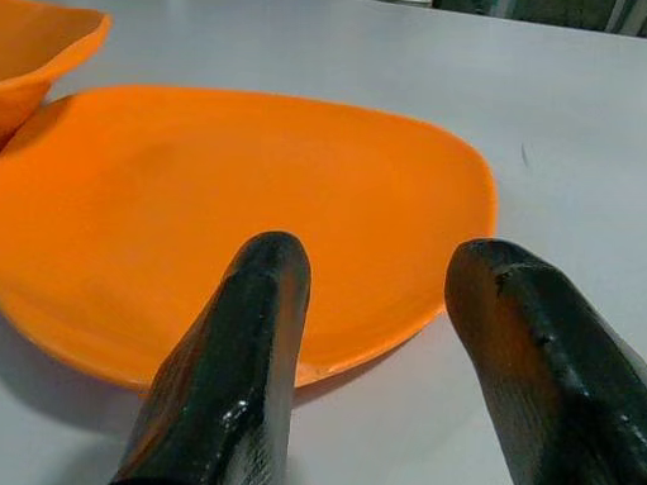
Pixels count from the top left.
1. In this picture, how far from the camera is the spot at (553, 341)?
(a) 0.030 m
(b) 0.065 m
b
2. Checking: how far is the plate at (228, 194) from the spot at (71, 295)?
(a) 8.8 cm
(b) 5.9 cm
a
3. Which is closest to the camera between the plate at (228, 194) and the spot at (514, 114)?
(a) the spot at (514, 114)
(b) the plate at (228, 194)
b
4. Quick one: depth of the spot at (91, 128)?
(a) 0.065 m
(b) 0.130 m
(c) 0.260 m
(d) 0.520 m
c
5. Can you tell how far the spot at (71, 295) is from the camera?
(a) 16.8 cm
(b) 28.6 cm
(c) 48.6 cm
a
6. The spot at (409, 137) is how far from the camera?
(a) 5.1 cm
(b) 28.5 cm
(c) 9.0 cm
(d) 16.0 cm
b
